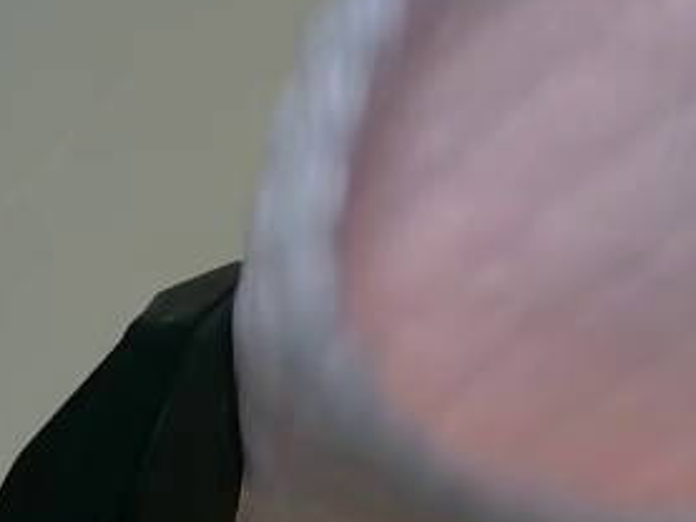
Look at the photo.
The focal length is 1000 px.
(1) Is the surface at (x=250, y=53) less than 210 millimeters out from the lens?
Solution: no
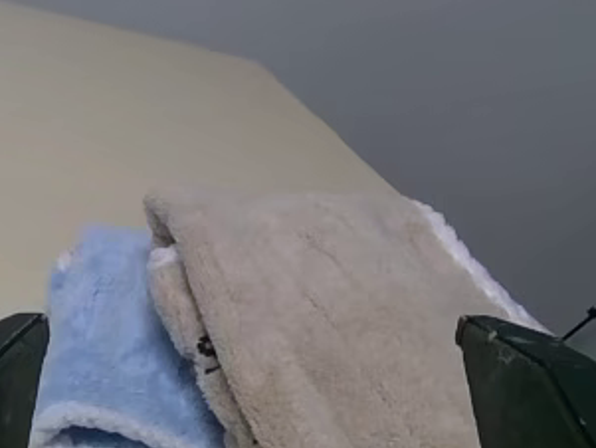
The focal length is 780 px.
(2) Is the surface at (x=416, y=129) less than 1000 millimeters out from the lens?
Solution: no
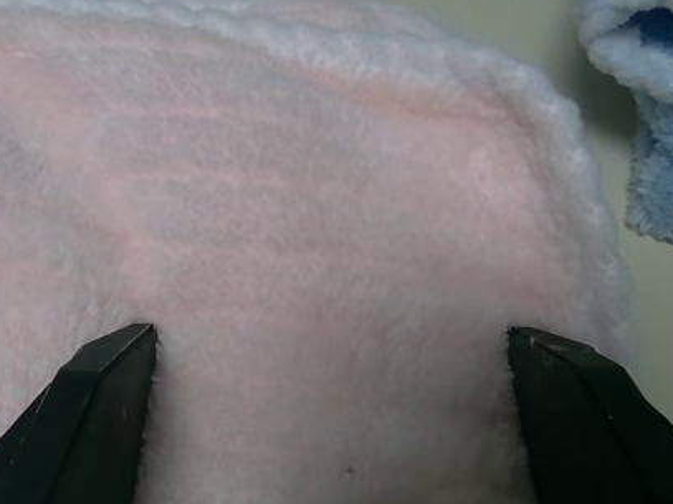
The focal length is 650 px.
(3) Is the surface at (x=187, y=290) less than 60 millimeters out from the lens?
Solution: no
